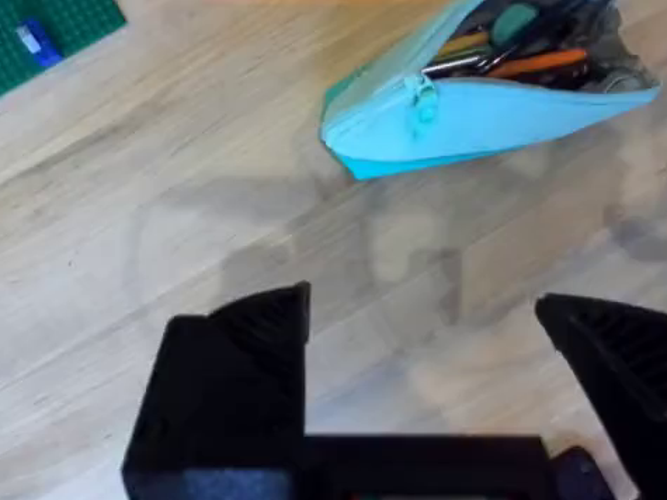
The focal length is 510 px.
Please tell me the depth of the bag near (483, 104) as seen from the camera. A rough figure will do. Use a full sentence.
From where the picture was taken, the bag near (483, 104) is about 35 centimetres away.

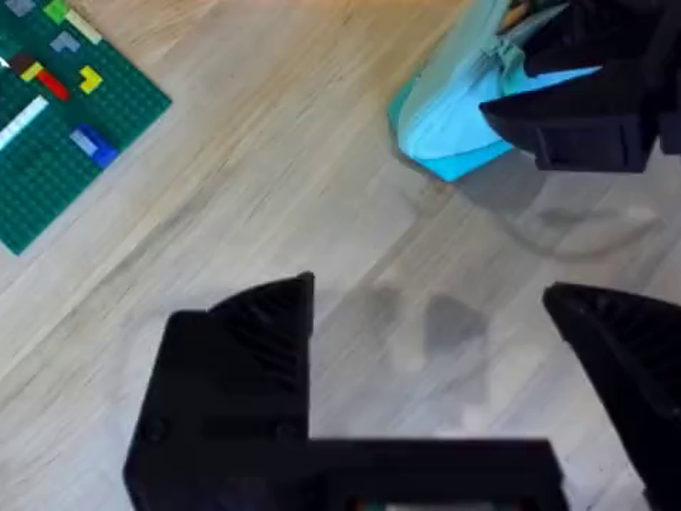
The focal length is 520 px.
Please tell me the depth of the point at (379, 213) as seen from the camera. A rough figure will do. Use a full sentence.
From where the picture was taken, the point at (379, 213) is about 39 centimetres away.

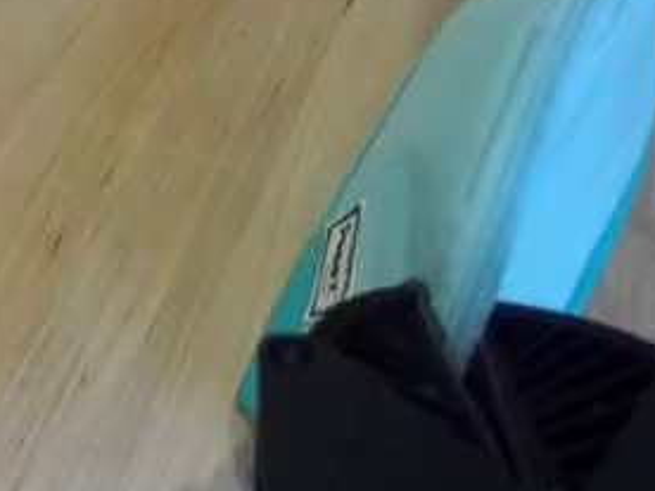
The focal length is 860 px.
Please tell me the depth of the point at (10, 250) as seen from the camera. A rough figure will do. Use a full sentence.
From where the picture was taken, the point at (10, 250) is about 27 centimetres away.

